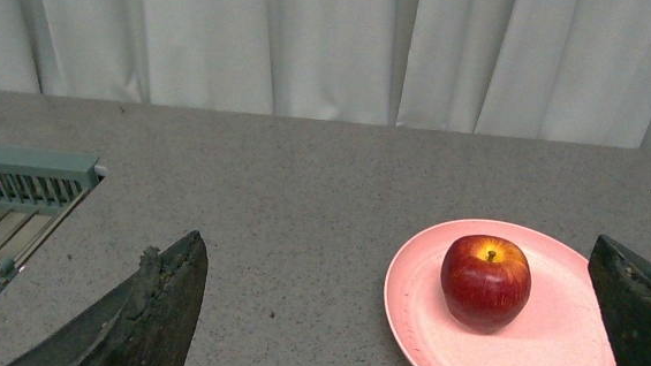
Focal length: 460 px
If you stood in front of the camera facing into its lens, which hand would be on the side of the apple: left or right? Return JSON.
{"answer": "left"}
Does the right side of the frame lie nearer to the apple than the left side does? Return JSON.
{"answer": "yes"}
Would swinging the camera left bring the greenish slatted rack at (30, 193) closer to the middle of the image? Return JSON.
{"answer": "yes"}
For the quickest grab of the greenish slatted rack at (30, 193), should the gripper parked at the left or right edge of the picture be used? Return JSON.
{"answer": "left"}
